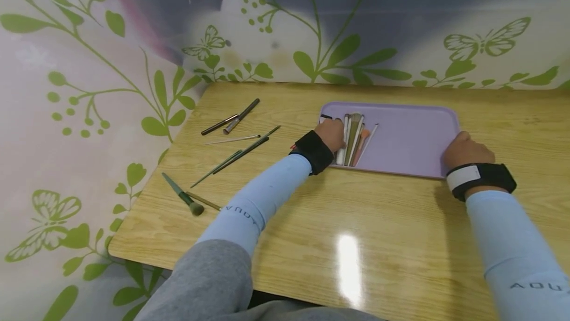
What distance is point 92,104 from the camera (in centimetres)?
40.7

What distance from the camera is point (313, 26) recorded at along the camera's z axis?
0.50 meters

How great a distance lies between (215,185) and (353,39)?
18.05 inches

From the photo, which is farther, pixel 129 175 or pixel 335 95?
pixel 335 95

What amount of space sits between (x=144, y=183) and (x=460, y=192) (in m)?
0.63

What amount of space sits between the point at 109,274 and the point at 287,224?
14.24 inches

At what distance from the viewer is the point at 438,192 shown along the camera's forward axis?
451 millimetres

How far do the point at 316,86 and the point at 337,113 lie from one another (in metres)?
0.15

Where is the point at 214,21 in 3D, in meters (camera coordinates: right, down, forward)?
(-0.166, -0.367, 0.553)

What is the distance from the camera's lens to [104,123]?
1.402ft

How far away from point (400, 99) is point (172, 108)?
588 millimetres

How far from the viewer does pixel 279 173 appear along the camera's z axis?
0.35 m

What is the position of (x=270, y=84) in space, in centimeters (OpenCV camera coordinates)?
(-4.4, -26.1, 72.3)

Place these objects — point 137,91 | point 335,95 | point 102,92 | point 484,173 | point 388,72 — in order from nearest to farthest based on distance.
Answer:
1. point 484,173
2. point 102,92
3. point 137,91
4. point 388,72
5. point 335,95

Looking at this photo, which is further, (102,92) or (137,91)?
(137,91)

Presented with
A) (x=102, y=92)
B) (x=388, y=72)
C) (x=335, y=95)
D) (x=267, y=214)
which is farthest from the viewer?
(x=335, y=95)

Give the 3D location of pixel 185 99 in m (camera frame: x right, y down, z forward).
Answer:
(-0.277, -0.189, 0.647)

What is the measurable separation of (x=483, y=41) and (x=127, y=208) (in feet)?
2.60

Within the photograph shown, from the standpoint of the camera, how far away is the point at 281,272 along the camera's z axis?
1.297 ft

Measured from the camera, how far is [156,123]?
1.807 ft

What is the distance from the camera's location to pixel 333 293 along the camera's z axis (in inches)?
14.79

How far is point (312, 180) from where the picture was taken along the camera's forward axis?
505 millimetres

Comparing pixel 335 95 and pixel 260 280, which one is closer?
pixel 260 280
